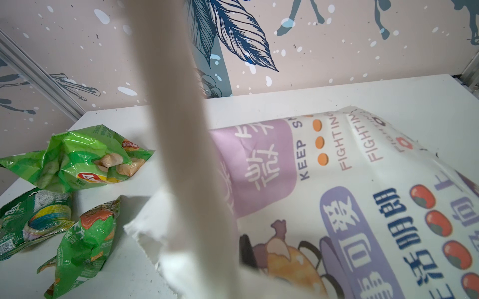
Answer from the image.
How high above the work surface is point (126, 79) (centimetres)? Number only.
8.3
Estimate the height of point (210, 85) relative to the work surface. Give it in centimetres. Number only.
3.0
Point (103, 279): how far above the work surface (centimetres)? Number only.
0.0
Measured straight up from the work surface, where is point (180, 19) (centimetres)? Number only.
19.3
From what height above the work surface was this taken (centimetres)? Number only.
27.9
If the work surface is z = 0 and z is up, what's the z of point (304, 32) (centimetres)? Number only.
12.0
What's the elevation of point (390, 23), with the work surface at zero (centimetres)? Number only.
11.1
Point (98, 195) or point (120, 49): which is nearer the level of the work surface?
point (98, 195)
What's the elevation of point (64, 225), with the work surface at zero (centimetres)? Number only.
1.8
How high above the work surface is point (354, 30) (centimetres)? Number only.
10.8
